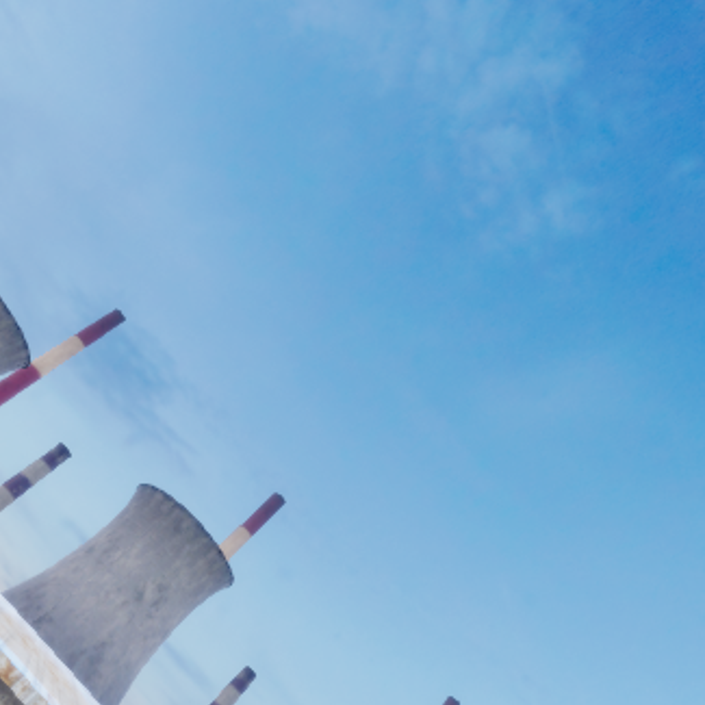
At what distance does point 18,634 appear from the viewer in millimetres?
11076

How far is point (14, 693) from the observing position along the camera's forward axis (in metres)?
7.90

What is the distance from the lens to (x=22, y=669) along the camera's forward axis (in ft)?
26.5

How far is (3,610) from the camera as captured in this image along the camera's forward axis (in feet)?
39.7
